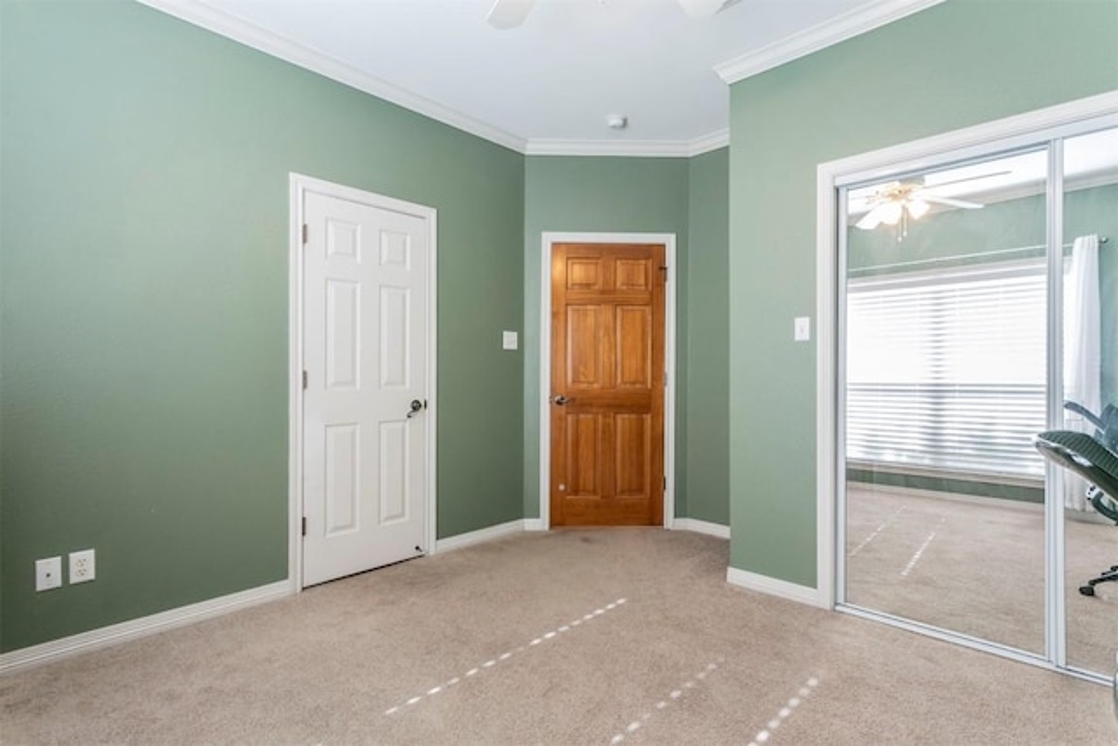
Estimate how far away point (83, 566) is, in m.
2.316
